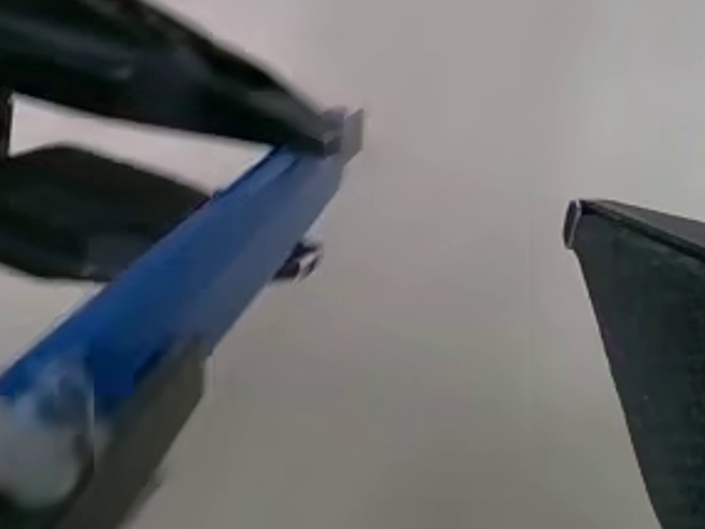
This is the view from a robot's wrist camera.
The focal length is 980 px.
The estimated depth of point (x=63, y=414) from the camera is 7 centimeters.
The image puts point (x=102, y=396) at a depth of 8 centimeters.
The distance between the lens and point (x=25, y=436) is 7 centimeters.
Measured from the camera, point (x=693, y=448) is 9 centimeters away.
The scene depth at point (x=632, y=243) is 10 centimeters.
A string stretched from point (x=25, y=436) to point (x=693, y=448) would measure 5 centimeters.
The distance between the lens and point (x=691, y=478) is 9 centimeters.
